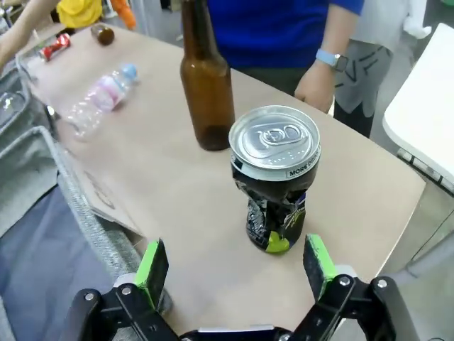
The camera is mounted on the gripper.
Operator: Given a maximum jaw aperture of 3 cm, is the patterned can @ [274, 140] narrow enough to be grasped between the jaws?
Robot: no
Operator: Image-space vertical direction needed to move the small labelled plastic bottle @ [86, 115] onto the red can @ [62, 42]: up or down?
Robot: up
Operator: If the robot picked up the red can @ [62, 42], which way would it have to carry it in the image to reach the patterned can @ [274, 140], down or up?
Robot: down
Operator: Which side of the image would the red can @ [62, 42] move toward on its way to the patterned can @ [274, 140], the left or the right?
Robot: right
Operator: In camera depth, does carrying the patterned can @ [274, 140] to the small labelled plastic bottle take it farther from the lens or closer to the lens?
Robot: farther
